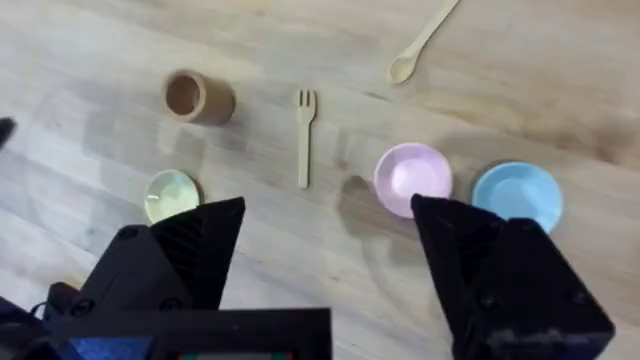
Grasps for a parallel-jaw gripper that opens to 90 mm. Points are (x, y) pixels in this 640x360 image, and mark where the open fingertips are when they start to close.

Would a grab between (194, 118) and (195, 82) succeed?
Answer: No

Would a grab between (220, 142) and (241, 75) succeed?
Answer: No

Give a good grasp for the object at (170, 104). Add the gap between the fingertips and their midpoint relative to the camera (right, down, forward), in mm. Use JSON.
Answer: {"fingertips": [[191, 133], [207, 67]], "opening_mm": 79, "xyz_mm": [-146, -87, 429]}

